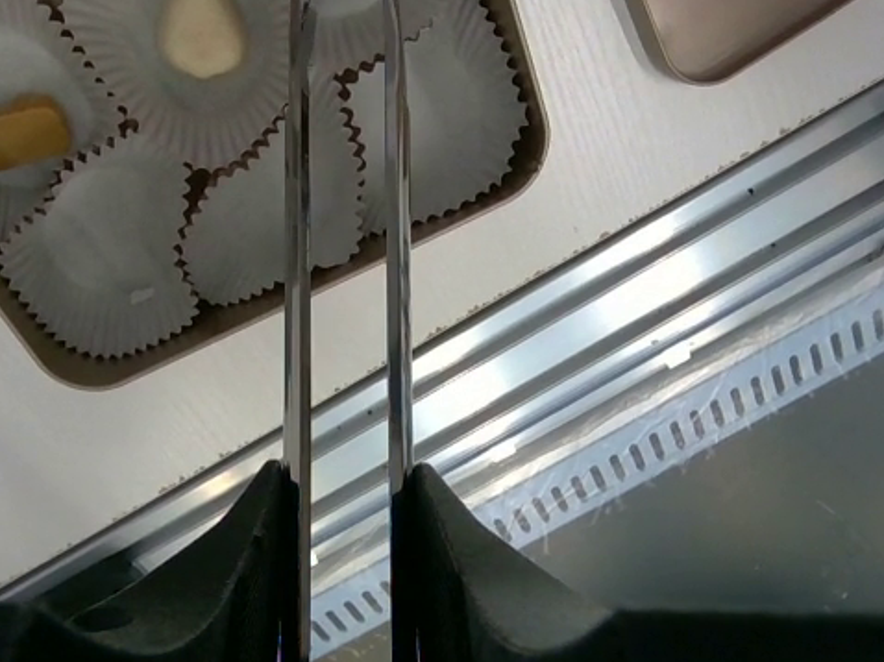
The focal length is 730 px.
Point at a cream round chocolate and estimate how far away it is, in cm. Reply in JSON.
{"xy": [200, 30], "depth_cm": 23.7}
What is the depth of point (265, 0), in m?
0.23
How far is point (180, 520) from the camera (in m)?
0.34
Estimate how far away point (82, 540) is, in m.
0.34
